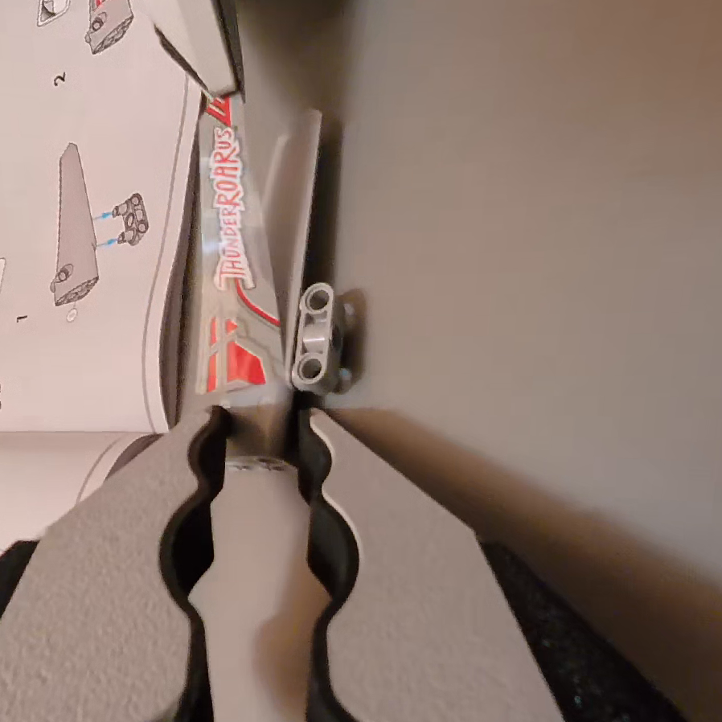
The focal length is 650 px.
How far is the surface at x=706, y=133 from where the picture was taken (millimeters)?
140 millimeters, roughly.
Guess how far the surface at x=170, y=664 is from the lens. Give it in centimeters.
I'd estimate 6.8 centimeters.
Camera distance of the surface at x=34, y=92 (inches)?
Around 9.1 inches.
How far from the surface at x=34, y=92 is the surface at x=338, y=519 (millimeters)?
approx 208 millimeters
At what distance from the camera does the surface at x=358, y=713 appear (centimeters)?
It's 6.5 centimeters away.
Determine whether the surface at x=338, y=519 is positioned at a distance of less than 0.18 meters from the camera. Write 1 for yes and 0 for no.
1
